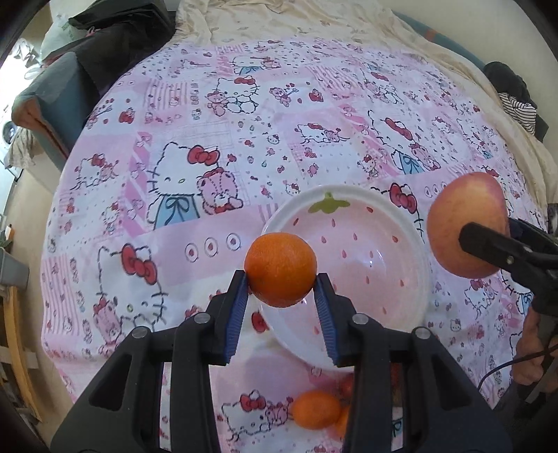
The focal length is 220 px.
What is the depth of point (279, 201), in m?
0.233
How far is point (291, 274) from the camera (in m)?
0.107
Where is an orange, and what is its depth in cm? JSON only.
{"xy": [279, 263], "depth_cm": 10.8}
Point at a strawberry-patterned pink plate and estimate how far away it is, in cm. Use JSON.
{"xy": [370, 252], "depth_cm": 23.3}
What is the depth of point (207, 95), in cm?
30.9
